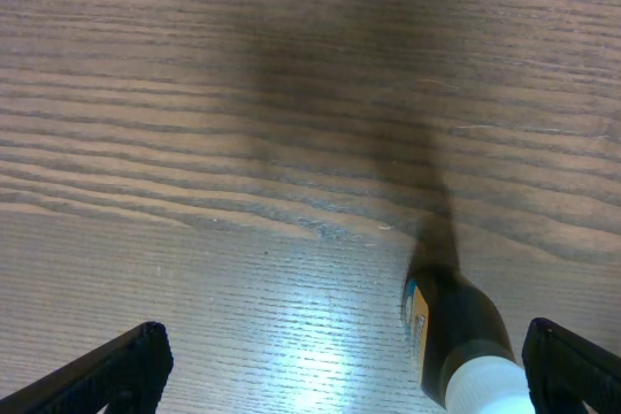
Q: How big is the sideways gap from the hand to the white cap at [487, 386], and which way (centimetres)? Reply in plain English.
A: The side offset from the fingertips to the white cap at [487, 386] works out to 4.2 centimetres right.
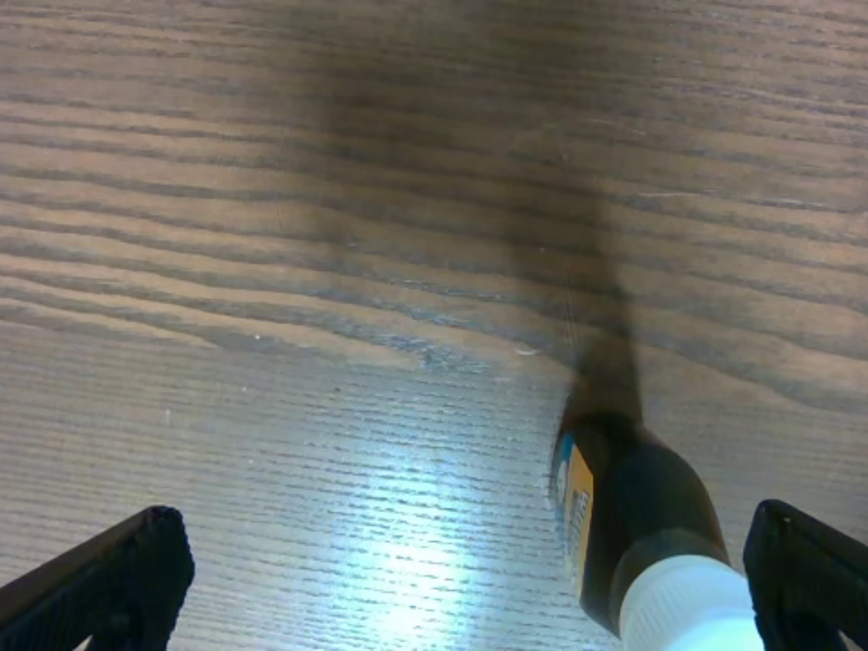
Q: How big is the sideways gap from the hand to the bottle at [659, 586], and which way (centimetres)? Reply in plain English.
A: The side offset from the fingertips to the bottle at [659, 586] works out to 4.1 centimetres right.
